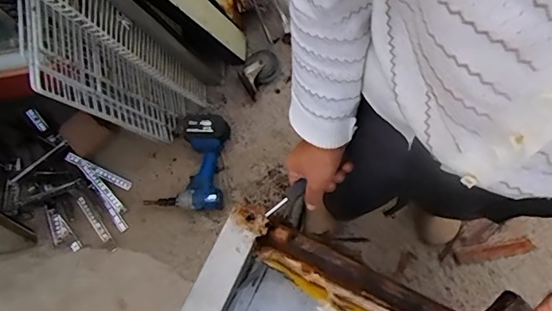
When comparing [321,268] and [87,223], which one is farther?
[87,223]

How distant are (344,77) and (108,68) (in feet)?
2.421

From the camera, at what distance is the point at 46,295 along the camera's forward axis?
3.929ft

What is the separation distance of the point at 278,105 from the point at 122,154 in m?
0.464

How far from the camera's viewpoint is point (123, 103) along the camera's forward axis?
3.685ft

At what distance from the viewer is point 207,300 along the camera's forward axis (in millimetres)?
599

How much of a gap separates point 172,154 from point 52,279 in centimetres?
44.7

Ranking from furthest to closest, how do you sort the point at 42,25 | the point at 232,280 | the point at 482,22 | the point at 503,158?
1. the point at 42,25
2. the point at 232,280
3. the point at 503,158
4. the point at 482,22

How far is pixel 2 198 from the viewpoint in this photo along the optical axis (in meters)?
1.276

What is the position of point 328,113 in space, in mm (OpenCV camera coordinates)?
(56, -45, 506)

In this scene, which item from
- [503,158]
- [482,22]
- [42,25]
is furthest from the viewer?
[42,25]

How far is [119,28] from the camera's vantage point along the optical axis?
1.005m

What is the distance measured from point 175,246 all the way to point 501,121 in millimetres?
1139

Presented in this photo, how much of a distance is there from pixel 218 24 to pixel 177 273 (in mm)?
688

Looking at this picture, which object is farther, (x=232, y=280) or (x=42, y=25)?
(x=42, y=25)

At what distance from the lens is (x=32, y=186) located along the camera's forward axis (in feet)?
4.230

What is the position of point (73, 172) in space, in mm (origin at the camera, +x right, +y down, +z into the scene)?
(-555, 46, 1297)

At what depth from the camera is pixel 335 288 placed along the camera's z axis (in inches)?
24.28

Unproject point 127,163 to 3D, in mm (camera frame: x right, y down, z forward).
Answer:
(-420, 22, 1337)

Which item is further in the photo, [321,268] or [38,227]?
[38,227]

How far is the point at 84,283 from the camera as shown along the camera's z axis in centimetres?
122.0

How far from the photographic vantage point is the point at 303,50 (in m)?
0.476

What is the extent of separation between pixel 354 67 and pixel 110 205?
1.008m
